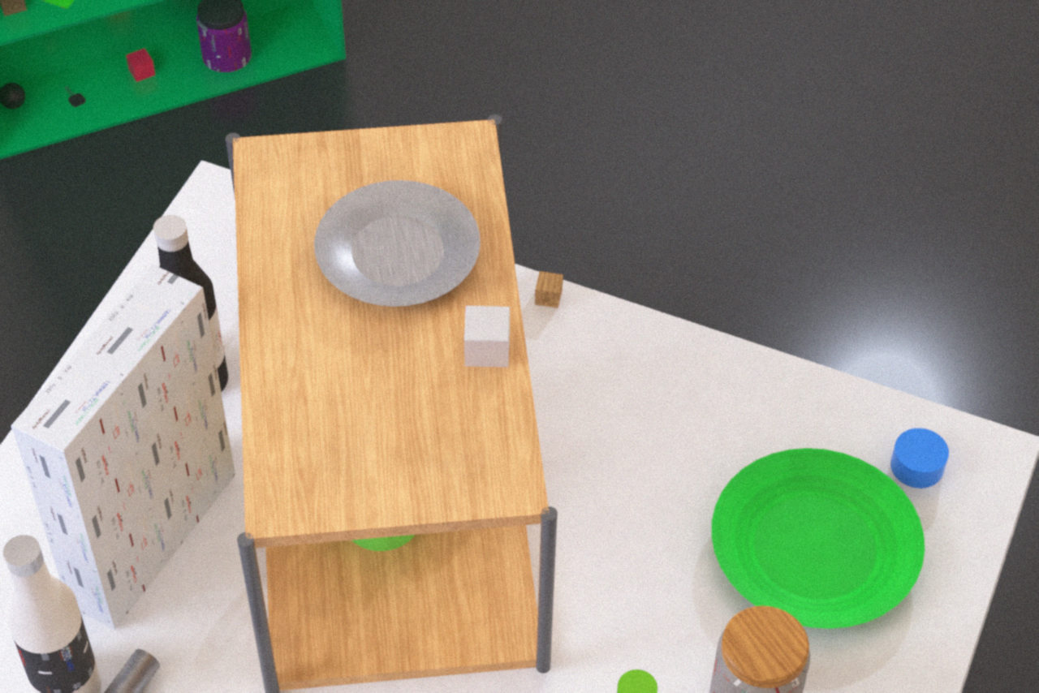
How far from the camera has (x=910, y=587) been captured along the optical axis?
1897 mm

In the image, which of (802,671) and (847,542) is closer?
(802,671)

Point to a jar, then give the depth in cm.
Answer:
[761,653], 174.1 cm

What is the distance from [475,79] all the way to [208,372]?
1631mm

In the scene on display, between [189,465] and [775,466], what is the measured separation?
1.829 feet

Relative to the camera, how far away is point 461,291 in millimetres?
1811

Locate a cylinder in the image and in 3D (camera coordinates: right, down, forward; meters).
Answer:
[919,458], at (0.385, 0.107, 1.982)

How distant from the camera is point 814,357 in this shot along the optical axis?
305.1cm

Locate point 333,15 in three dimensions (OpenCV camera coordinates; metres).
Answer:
(-0.306, -0.544, 3.380)

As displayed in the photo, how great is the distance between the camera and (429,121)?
10.953 feet

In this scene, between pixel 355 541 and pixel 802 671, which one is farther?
pixel 355 541

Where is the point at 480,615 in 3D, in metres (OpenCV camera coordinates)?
(-0.035, 0.246, 1.886)

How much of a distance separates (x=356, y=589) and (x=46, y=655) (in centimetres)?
29.7

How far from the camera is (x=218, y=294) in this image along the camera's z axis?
6.999 feet

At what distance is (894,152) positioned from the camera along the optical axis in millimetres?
3306

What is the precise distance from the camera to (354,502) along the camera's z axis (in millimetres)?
1674

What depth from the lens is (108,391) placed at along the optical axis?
5.575ft

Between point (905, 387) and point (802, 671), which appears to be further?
point (905, 387)

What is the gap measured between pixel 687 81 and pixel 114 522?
71.69 inches
